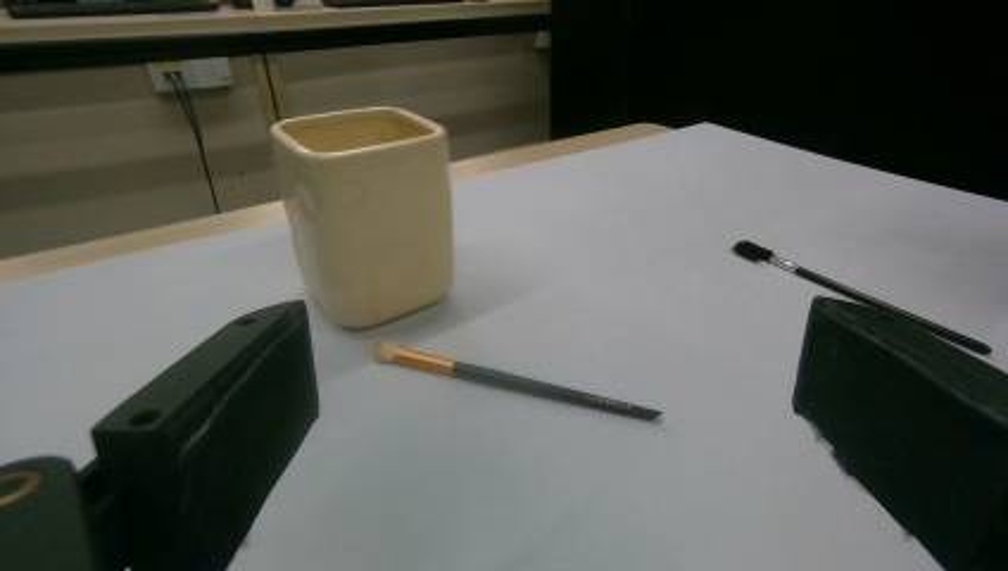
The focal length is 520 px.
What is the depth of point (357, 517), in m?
0.209
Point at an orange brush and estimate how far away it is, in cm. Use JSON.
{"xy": [512, 379], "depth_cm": 27.1}
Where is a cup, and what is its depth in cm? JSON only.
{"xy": [367, 220], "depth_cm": 27.2}
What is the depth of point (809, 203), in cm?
47.8
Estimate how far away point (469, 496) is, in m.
0.217
